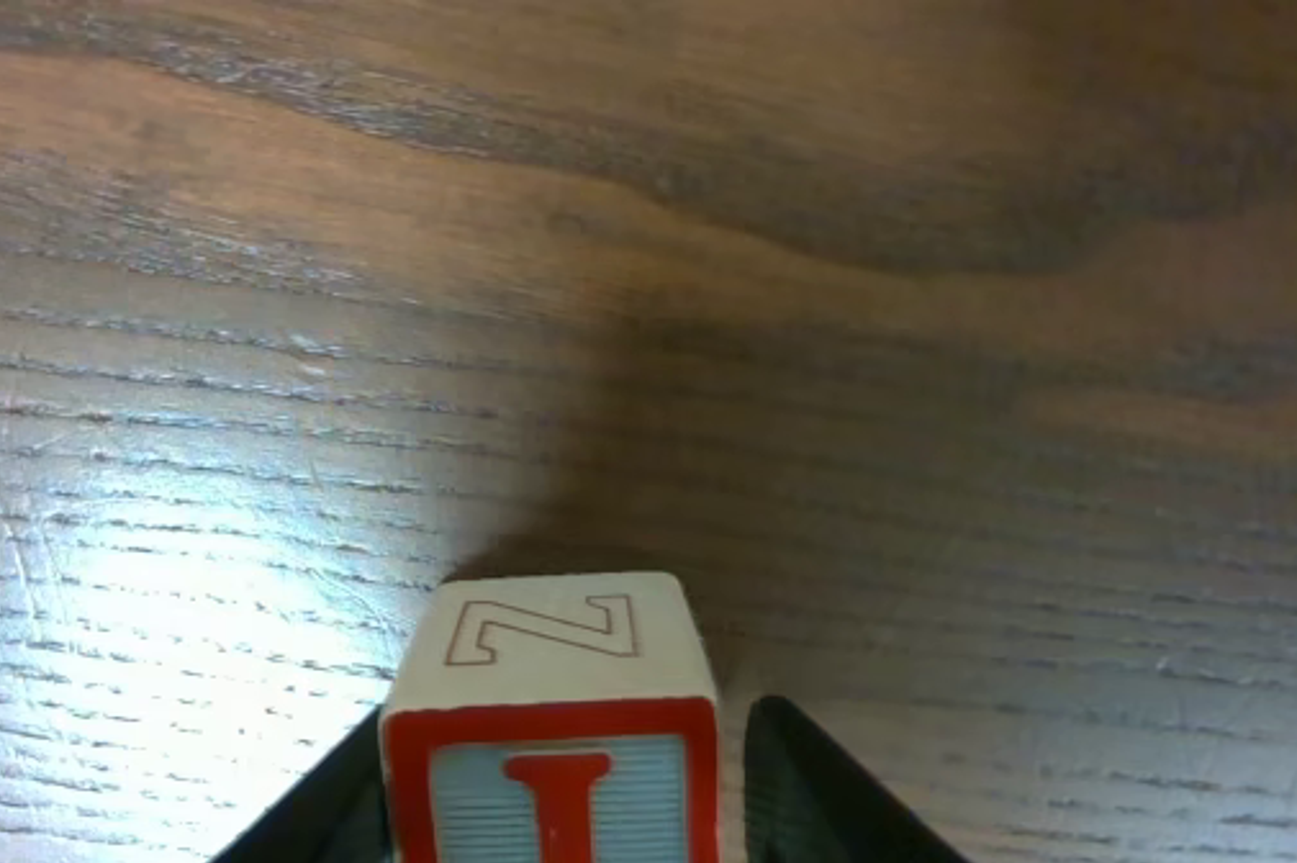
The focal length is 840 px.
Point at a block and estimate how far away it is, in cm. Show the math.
Location: (548, 717)
Endpoints: (383, 748), (717, 748)
Apparent size = 717 - 383 = 334 px
True size ≈ 2.9 cm
Distance from the camera = focal length × true size / apparent size = 840 × 2.9 / 334 = 7.3 cm
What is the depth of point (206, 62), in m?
0.089
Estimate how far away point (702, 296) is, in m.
0.094
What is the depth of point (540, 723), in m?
0.072
